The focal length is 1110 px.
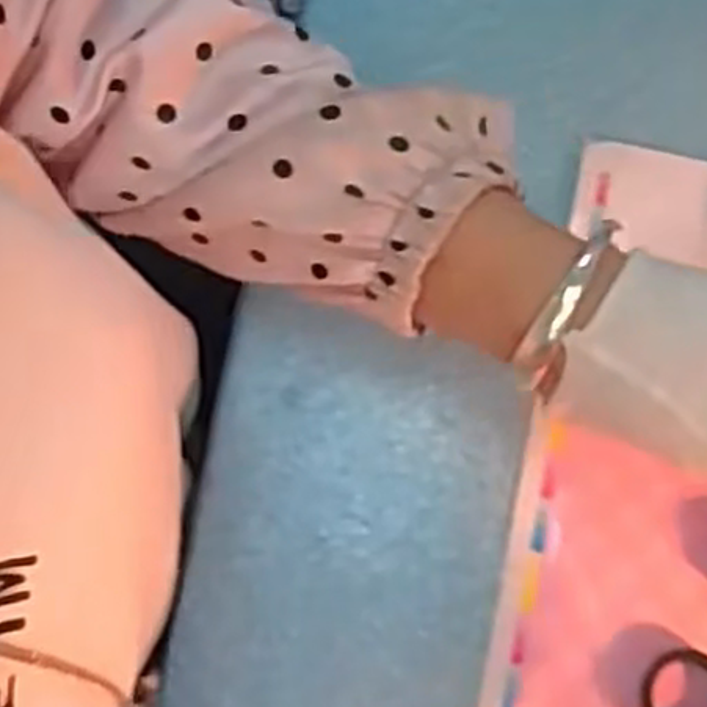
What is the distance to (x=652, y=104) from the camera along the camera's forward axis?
0.456 m

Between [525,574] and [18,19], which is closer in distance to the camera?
[18,19]

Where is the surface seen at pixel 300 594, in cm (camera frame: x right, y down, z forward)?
(-1.9, 8.8, 43.1)

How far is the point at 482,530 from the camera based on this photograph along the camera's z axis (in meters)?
0.431

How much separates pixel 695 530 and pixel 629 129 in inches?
6.46

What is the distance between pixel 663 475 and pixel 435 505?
0.288ft

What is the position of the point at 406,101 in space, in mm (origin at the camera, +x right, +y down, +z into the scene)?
(16, -78, 335)

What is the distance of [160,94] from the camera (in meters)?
0.338

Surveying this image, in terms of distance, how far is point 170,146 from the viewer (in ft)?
1.127

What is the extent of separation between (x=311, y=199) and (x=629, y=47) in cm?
20.0

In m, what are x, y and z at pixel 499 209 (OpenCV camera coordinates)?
(0.045, -0.044, 0.335)

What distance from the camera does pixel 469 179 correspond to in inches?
13.02

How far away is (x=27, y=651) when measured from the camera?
278 mm

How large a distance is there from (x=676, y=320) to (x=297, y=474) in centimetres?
17.7

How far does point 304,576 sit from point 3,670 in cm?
17.2

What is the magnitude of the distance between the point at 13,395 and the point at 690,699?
10.72 inches

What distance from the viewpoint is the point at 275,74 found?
34.4cm

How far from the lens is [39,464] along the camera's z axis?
0.274 meters

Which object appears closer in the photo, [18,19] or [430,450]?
[18,19]

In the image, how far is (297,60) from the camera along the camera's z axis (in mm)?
351

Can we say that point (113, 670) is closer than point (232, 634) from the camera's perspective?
Yes
